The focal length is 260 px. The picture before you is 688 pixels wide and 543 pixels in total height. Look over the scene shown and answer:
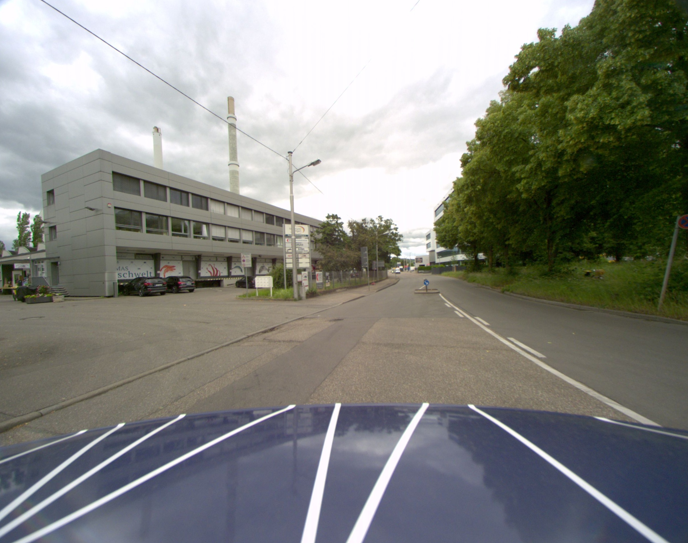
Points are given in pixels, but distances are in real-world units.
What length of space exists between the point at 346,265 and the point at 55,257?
29.4 meters

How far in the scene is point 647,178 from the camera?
9755mm

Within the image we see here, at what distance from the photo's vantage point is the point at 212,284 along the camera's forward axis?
33769mm

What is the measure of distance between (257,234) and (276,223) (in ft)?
12.7

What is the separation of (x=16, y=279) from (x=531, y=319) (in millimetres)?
58843

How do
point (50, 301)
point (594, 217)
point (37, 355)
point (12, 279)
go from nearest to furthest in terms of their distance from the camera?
point (37, 355) → point (594, 217) → point (50, 301) → point (12, 279)

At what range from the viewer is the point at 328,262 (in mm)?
27329

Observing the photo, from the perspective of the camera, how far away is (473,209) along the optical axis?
19.0 m

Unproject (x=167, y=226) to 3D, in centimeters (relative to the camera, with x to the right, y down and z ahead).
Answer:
(-1836, -472, 2664)

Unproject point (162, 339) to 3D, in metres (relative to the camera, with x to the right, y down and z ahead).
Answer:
(-5.44, 2.03, 7.60)

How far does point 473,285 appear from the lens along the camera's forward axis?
2839 centimetres

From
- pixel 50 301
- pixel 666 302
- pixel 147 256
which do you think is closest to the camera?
pixel 666 302

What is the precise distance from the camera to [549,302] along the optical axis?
1282cm

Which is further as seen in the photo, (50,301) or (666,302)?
(50,301)

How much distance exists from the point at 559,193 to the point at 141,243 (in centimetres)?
3202

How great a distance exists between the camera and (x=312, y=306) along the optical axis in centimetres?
1451

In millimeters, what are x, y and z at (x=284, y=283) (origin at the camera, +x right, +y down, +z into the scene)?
(-4664, 967, 20138)

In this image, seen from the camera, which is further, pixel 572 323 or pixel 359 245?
pixel 359 245

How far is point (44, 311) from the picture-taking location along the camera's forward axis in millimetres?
14996

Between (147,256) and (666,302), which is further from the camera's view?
(147,256)

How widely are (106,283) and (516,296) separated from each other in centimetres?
3130

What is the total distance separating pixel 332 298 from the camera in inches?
728

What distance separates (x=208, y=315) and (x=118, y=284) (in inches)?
663
